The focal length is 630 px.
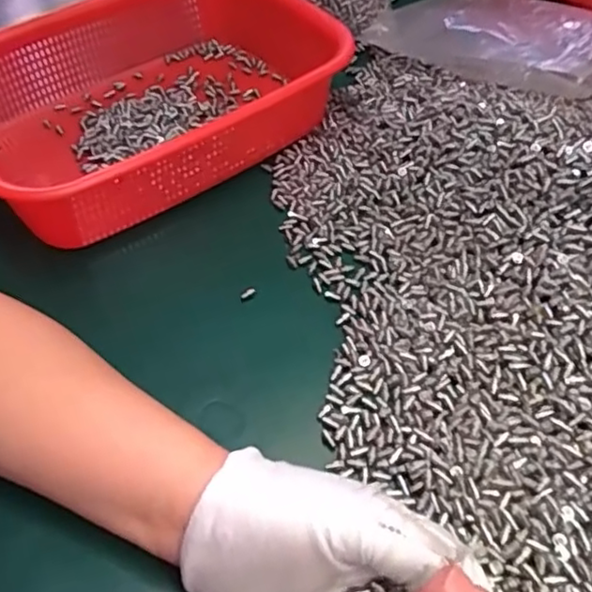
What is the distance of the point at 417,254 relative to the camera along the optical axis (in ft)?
1.359

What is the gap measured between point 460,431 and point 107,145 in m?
0.319

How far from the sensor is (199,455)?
0.901 feet

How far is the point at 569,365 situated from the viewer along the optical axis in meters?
0.345

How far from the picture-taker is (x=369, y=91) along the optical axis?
51.5cm

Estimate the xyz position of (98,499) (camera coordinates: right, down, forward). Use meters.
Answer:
(-0.085, 0.087, 0.276)

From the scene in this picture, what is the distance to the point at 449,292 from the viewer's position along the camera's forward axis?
389 millimetres

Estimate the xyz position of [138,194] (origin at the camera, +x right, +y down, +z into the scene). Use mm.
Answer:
(-103, -67, 405)

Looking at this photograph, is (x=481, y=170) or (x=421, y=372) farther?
(x=481, y=170)

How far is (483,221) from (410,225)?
0.151 ft

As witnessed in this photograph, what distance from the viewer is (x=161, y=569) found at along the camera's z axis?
0.303m

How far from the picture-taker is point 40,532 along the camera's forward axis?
31.1 cm

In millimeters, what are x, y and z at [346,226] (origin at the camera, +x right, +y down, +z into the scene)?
(34, -48, 431)

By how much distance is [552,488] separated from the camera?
1.042ft

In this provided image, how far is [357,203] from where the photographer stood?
0.442m

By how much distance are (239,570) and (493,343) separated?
19.0 cm

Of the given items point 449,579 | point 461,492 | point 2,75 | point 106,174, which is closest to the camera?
point 449,579

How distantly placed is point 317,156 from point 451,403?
208mm

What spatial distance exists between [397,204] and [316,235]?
6.0 centimetres

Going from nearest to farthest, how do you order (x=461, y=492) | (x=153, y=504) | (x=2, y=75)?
(x=153, y=504)
(x=461, y=492)
(x=2, y=75)

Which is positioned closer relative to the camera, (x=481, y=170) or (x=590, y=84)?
(x=481, y=170)

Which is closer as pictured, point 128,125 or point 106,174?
point 106,174

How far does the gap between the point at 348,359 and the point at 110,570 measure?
16.2cm
